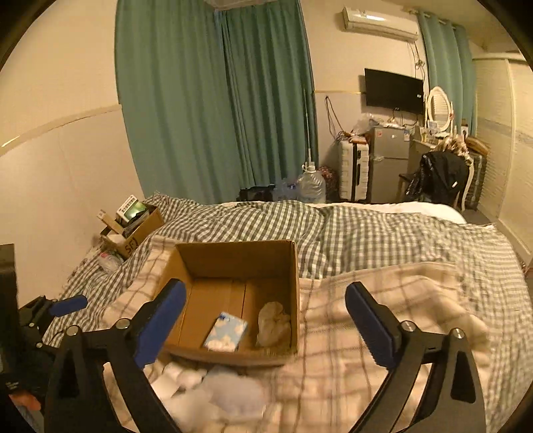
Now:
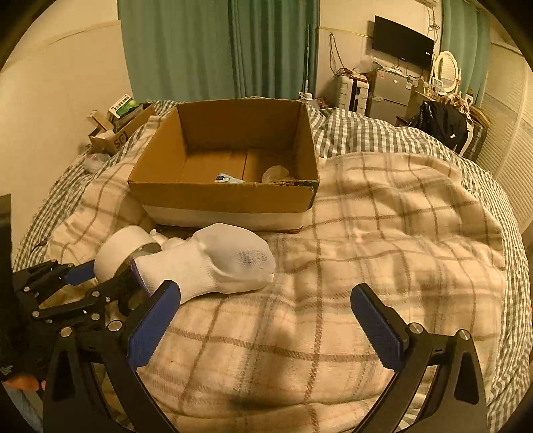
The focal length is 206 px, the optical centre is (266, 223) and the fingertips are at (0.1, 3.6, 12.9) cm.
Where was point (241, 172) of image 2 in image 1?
[241, 306]
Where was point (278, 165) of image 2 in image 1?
[273, 301]
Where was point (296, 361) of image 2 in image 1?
out of view
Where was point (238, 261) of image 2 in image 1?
[236, 409]
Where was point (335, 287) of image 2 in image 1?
[308, 421]
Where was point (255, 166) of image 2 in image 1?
[254, 298]
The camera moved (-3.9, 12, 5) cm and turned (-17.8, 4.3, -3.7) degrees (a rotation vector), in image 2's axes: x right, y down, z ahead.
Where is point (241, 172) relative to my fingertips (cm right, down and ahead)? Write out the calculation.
Match in image 1: (241, 306)
Lens distortion: too large to triangulate
Depth by eye ≈ 33.9 cm
Right of the camera ≈ -4.3 cm
Down from the camera ≈ -8.6 cm
From the fingertips = (right, down, depth) - fingertips = (-4.3, -8.6, 33.9) - (0.1, 3.6, 12.9) = (-4.4, -12.2, 21.0) cm
If I closed now, would that point be between the fingertips? no
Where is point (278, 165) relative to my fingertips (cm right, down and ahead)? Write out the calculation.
Match in image 1: (273, 301)
Lens distortion: too large to triangulate
Depth by eye ≈ 34.9 cm
Right of the camera ≈ 2.0 cm
Down from the camera ≈ -10.2 cm
From the fingertips = (right, down, depth) - fingertips = (2.0, -10.2, 34.9) - (0.1, 3.6, 12.9) = (1.9, -13.8, 22.0) cm
If I closed now, would that point be between the fingertips? no
